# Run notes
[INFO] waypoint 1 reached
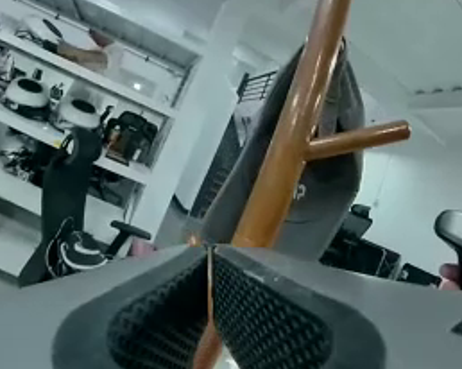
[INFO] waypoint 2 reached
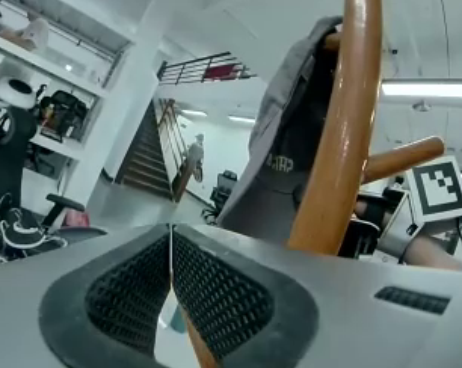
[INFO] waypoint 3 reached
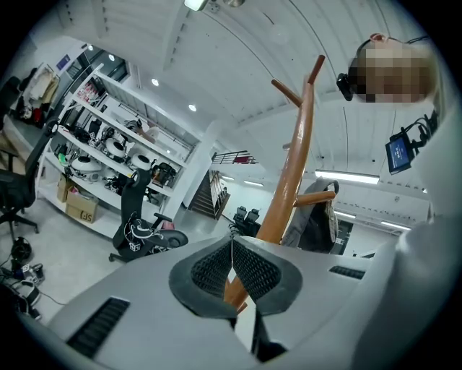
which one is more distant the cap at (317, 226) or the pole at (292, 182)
the cap
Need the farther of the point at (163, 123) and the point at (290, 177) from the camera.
the point at (163, 123)
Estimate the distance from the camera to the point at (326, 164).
1979mm
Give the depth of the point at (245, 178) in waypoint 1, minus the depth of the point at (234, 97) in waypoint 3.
-1368mm
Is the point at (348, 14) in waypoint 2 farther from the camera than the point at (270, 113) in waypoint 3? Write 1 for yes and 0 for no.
0
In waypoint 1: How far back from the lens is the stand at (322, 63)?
213mm
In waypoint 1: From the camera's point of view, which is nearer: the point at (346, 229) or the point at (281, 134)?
the point at (281, 134)
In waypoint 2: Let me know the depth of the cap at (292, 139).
328mm
